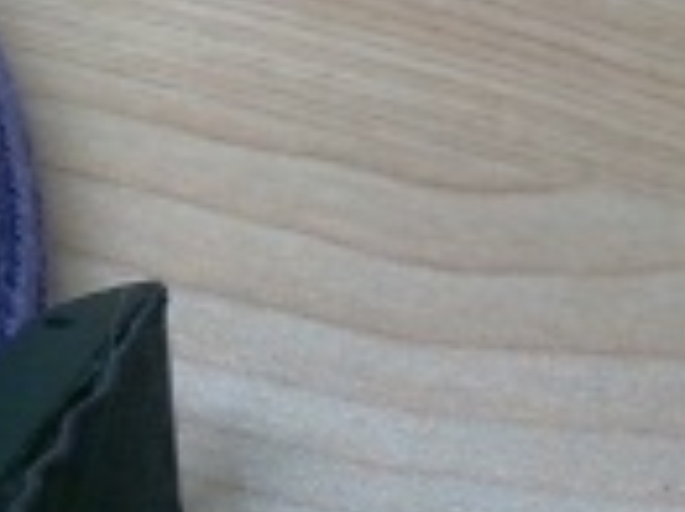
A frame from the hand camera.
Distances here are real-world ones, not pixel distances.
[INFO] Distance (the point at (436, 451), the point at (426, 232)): 2.4 centimeters
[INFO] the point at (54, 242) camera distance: 12.3 centimeters
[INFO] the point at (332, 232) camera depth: 12.0 centimeters
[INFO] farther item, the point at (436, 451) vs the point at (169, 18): The point at (169, 18)
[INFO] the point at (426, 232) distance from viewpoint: 11.9 centimeters
